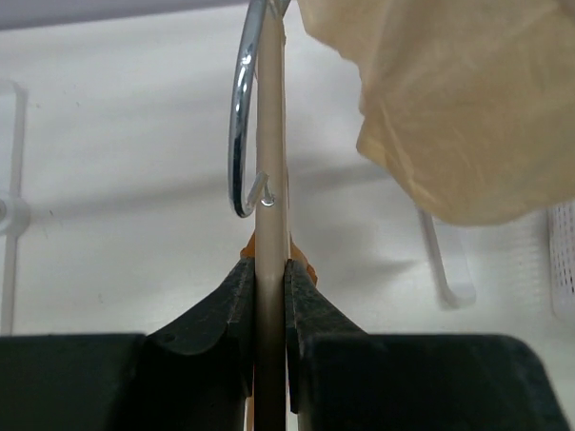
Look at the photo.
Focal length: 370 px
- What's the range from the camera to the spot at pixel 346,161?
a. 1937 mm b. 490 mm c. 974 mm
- b. 490 mm
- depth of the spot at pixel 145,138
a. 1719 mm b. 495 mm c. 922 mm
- b. 495 mm
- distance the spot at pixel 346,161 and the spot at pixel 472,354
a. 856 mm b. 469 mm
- b. 469 mm
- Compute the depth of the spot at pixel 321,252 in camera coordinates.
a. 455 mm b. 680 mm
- a. 455 mm
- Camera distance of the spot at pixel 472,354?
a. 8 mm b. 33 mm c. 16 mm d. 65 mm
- b. 33 mm
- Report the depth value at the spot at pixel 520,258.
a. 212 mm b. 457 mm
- b. 457 mm
